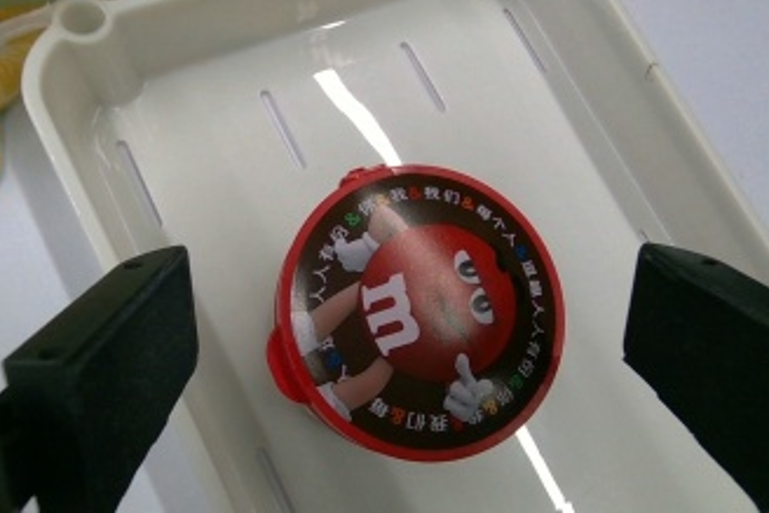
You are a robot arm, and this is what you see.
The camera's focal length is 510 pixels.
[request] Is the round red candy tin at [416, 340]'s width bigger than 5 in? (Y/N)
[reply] N
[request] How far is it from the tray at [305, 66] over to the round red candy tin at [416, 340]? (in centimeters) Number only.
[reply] 13.8
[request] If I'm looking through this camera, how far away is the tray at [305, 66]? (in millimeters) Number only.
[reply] 204
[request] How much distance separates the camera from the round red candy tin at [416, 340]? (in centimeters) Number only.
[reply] 10.5
